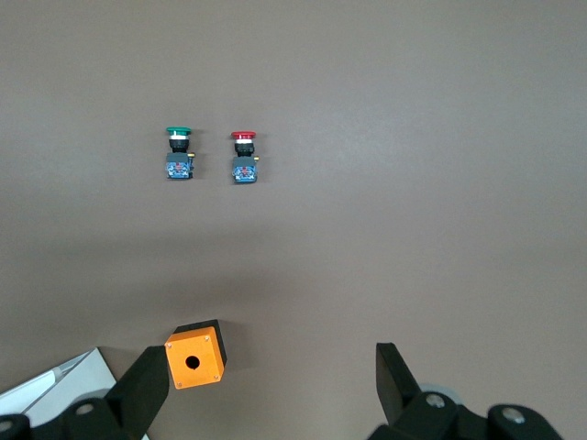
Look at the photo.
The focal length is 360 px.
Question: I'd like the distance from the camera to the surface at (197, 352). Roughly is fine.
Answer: 54 centimeters

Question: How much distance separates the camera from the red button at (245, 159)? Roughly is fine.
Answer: 54 centimeters

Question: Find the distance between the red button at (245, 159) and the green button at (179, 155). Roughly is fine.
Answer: 10 centimeters

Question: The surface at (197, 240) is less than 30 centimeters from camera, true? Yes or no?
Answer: no

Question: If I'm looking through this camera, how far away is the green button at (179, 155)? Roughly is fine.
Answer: 54 centimeters

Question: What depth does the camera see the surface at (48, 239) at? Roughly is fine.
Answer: 58 centimeters

